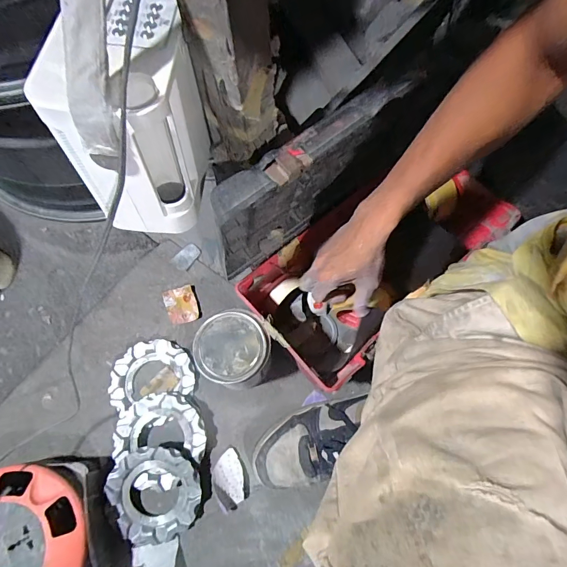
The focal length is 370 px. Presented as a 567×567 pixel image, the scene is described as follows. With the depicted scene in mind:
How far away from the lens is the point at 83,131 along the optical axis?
0.263 metres

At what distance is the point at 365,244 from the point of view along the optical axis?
433 mm

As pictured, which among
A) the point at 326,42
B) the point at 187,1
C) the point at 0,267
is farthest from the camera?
the point at 326,42

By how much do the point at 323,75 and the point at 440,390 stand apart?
74.0 cm

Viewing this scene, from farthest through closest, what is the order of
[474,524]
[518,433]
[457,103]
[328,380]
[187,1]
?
1. [328,380]
2. [457,103]
3. [187,1]
4. [518,433]
5. [474,524]

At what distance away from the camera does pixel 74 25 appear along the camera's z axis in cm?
22.8

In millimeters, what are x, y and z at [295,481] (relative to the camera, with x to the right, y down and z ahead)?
(16, 280, 526)

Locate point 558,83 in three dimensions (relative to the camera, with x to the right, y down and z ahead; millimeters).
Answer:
(248, -180, 335)

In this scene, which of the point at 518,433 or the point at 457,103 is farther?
the point at 457,103

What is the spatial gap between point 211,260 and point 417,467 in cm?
54.8

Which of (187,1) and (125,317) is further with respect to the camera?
(125,317)

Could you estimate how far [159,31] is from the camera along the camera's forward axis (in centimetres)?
29.2

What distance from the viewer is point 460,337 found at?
0.994 feet

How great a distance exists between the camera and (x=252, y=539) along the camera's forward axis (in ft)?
1.771

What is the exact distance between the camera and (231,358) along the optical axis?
50.9cm

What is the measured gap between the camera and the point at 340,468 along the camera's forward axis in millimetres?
289

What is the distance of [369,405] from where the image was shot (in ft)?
1.122

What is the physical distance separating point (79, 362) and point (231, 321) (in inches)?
11.32

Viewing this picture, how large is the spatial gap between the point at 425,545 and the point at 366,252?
0.298 m

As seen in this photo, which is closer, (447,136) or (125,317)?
(447,136)

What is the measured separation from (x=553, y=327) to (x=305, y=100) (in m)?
0.701

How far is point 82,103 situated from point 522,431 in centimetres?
36.1

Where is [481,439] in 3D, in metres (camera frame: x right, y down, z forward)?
(0.127, 0.100, 0.238)
